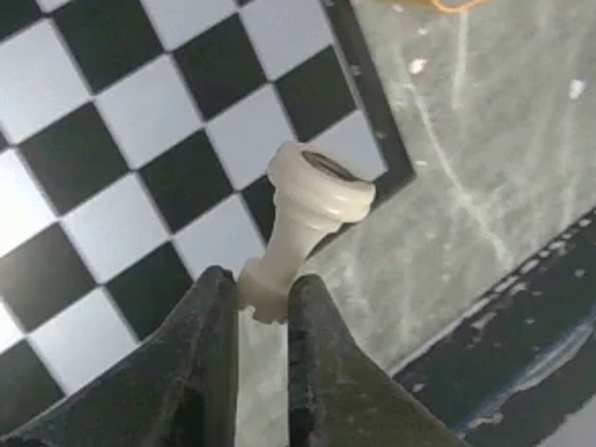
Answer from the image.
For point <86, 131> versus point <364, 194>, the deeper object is point <86, 131>.
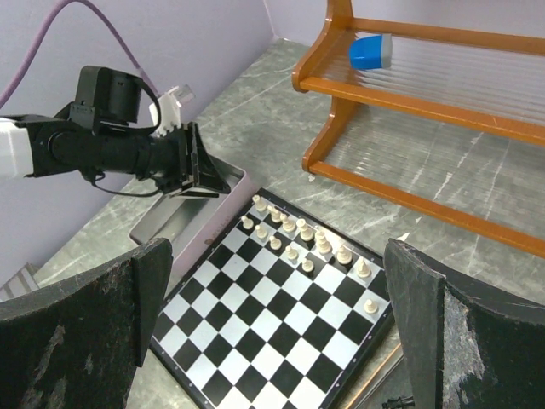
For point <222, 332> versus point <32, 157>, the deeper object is point <222, 332>.
